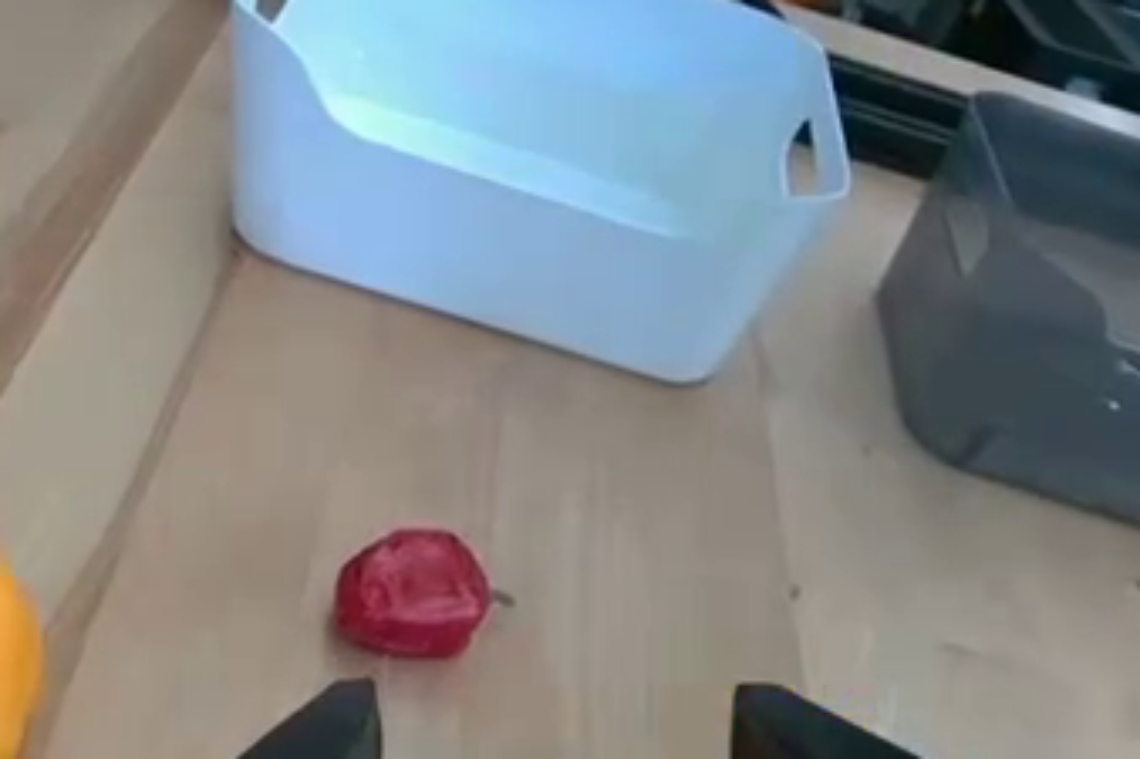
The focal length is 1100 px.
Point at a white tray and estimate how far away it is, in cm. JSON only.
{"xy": [524, 113], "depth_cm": 43.9}
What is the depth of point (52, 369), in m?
0.312
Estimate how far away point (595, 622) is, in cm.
30.2
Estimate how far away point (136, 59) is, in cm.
43.1
